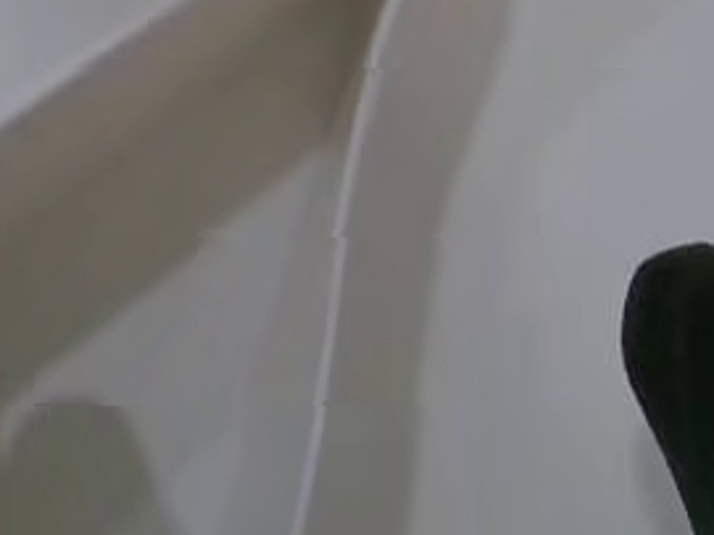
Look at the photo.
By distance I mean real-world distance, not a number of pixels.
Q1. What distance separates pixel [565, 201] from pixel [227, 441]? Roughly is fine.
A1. ~2 inches

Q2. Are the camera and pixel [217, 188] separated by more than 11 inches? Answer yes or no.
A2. No

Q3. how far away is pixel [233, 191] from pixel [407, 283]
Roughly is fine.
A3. ~1 inch

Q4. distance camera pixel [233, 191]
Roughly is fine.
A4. ~5 inches

